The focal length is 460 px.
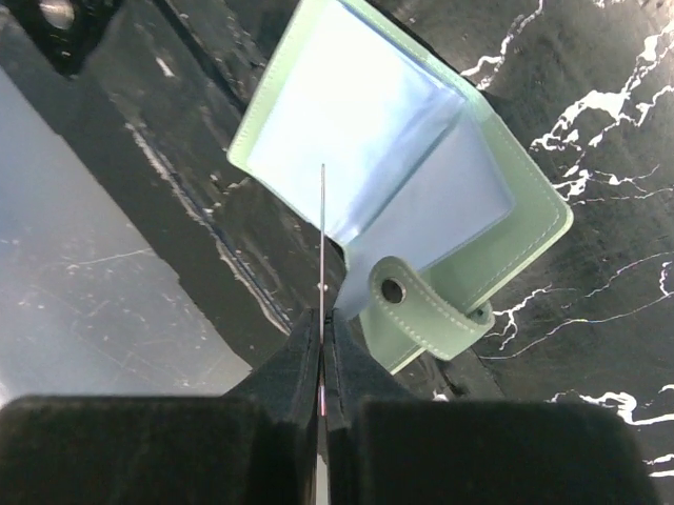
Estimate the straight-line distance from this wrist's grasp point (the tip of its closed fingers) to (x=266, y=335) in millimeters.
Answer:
160

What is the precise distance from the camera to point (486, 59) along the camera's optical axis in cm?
18.4

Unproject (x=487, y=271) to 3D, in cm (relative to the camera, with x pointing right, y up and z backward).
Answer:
(5.1, -0.7, -15.6)

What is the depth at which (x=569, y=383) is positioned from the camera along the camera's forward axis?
23.1cm

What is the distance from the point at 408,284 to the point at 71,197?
27.4cm

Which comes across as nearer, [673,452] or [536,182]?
[536,182]

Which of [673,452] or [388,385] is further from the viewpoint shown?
[673,452]

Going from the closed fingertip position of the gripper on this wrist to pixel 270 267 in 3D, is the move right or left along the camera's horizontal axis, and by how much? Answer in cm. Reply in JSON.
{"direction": "left", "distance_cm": 3.6}

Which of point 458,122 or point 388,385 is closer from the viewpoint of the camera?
point 388,385

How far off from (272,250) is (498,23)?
0.538 feet

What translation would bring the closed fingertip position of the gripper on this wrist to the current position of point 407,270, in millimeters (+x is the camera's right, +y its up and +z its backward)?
(28, 14, -6)

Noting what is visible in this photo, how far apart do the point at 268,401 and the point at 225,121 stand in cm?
20.4

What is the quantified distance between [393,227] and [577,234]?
0.080 metres

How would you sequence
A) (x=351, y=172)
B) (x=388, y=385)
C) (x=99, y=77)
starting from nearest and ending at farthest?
(x=388, y=385) < (x=351, y=172) < (x=99, y=77)

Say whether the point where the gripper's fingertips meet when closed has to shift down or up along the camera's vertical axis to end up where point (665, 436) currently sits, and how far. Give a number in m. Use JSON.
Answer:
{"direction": "down", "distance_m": 0.069}

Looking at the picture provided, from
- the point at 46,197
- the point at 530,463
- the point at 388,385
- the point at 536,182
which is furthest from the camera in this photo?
the point at 46,197

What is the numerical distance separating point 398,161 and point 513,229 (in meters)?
0.073

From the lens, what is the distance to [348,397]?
3.06 inches

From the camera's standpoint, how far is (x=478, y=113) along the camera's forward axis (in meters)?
0.186

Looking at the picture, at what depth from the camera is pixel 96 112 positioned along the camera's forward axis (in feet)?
0.905

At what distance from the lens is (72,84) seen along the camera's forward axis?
0.274 m

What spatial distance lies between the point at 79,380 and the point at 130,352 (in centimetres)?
10.3

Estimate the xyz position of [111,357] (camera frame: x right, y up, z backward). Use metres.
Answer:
(-0.196, -0.091, -0.390)

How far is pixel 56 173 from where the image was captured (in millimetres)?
315

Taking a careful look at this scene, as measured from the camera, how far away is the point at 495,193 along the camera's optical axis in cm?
15.8

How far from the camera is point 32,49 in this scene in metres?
0.275

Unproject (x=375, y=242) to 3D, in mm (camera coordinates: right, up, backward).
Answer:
(17, 4, -209)
